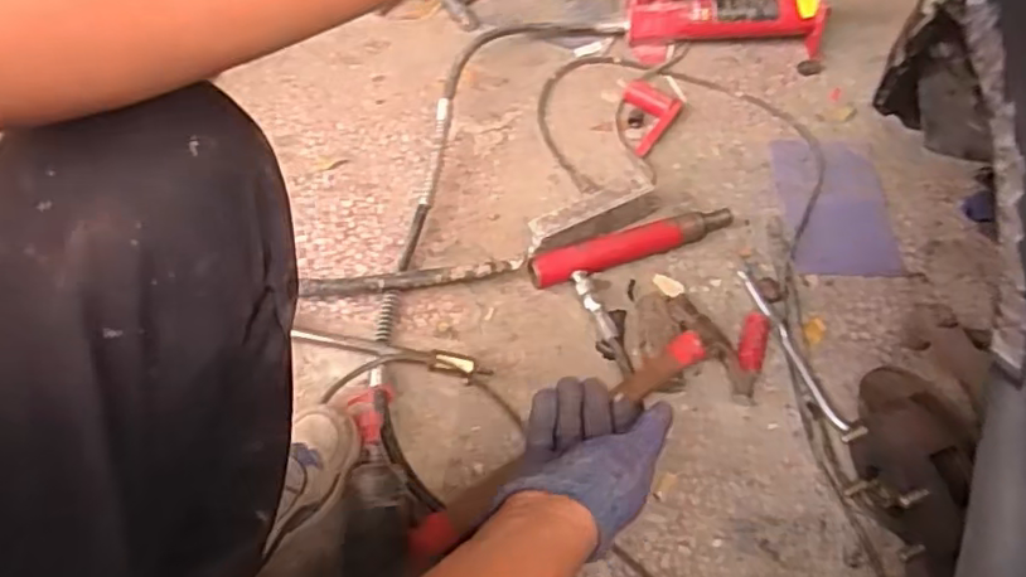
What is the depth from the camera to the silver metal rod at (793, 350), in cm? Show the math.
Edges: (738, 270), (846, 432)
Physical size across the view ≈ 22.5 cm
Apparent size = √((846 - 738)² + (432 - 270)²) = 195 px
Focal length ≈ 750 px
Distance = focal length · physical size / apparent size = 750 · 22.5 / 195 = 86.5 cm
